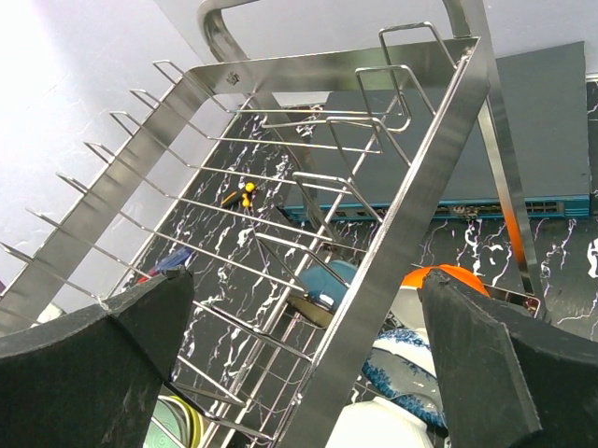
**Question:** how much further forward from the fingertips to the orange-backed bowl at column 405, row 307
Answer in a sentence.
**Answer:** Along the tool axis, the orange-backed bowl at column 405, row 307 sits beyond the tool tip by 0.132 m.

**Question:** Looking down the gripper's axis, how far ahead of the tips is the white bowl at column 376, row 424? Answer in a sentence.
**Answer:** To be level with the white bowl at column 376, row 424, the gripper must still advance 0.009 m.

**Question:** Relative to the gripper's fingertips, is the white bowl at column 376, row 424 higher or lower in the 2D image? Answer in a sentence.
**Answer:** In the 2D image, the white bowl at column 376, row 424 appears lower than the gripper's fingertips.

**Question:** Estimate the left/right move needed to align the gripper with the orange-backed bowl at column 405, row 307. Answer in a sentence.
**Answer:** Compared with the fingertips, the orange-backed bowl at column 405, row 307 sits off to the side by 0.096 m right.

